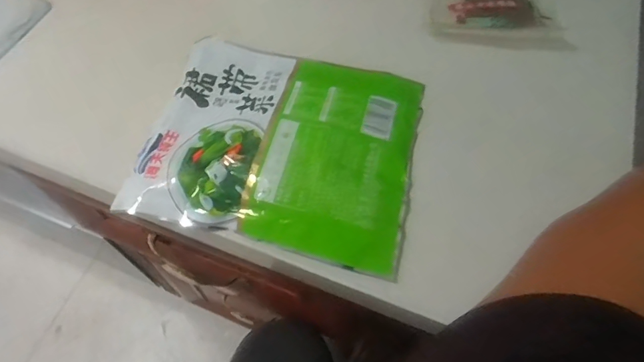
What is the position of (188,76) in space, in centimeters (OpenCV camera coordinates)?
(-11.8, -9.2, 37.5)

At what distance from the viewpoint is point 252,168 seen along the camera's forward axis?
1.058 feet

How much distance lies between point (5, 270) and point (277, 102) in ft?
4.061

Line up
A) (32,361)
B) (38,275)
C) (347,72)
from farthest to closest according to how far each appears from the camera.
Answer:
(38,275) → (32,361) → (347,72)

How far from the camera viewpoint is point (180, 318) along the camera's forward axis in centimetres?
112.2

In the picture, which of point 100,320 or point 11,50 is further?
point 100,320

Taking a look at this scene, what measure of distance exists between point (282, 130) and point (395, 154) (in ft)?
0.289

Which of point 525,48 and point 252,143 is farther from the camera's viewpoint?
point 525,48

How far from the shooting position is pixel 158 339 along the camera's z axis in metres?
1.100

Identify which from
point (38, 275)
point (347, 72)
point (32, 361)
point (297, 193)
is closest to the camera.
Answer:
point (297, 193)

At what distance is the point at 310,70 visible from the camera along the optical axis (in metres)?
0.377

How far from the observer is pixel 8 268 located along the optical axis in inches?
46.97

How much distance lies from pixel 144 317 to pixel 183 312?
0.334ft

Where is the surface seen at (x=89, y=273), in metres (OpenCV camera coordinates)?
(-0.613, 0.242, 1.123)

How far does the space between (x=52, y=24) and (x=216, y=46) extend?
18.4 cm

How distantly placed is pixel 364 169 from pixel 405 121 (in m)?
0.060

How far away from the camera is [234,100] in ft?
1.201

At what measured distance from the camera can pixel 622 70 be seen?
1.259 feet

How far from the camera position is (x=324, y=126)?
337 millimetres

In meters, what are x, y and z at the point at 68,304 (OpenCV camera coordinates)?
(-0.667, 0.324, 1.122)

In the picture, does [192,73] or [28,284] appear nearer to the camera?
[192,73]

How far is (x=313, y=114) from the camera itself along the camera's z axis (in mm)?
343

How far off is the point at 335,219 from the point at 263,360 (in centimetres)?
35.4
